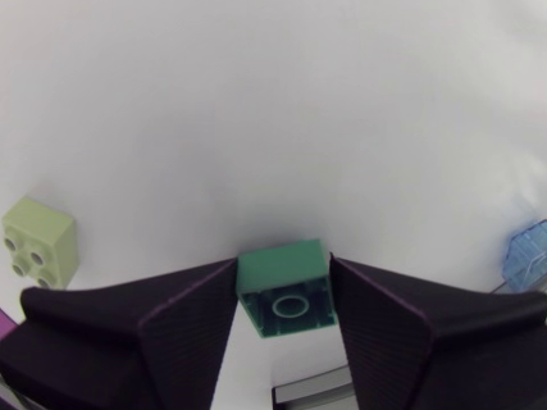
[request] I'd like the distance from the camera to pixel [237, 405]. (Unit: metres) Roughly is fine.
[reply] 0.21 m
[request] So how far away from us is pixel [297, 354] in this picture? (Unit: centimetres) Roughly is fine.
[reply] 16 cm
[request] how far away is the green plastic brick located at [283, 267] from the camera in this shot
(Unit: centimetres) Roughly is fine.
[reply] 10 cm
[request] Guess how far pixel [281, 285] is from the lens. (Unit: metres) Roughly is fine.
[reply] 0.09 m
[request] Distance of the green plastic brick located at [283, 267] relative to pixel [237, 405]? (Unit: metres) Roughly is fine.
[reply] 0.19 m
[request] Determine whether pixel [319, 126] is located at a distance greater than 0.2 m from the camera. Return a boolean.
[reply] false
